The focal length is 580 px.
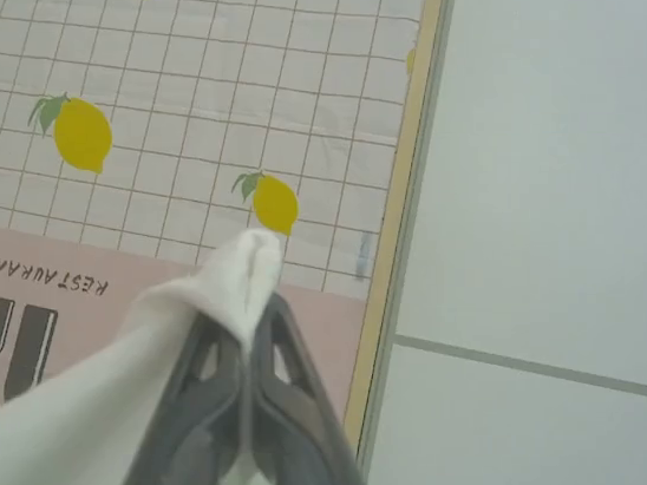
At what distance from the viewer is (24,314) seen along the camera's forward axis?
0.649m

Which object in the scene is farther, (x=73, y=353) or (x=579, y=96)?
(x=579, y=96)

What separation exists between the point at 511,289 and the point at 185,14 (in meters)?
0.552

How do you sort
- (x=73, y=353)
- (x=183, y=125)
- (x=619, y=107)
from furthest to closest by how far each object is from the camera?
1. (x=619, y=107)
2. (x=183, y=125)
3. (x=73, y=353)

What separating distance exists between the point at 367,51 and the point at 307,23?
86 millimetres

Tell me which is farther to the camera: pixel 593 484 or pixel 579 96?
pixel 579 96

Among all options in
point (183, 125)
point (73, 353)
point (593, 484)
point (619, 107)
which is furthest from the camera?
point (619, 107)

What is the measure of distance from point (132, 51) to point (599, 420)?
75.0cm

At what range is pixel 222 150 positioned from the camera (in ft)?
2.284

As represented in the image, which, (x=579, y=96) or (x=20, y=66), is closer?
(x=20, y=66)

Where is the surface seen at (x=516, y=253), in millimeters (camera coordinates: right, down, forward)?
(250, 14, 817)

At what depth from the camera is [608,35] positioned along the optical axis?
872 millimetres

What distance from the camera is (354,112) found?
70.7 centimetres

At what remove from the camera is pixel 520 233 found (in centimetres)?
82.1

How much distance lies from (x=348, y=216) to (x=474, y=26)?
1.261ft

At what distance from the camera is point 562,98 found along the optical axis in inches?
33.65

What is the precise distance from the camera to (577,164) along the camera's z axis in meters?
0.837

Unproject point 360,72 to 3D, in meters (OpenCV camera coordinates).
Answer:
(0.043, -0.202, 0.712)

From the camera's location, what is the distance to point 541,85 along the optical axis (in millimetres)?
859

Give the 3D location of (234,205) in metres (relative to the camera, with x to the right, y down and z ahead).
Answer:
(-0.104, -0.044, 0.682)

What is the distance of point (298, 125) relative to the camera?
70.4cm

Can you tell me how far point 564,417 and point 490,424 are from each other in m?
0.091

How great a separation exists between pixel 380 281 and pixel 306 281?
0.083 meters
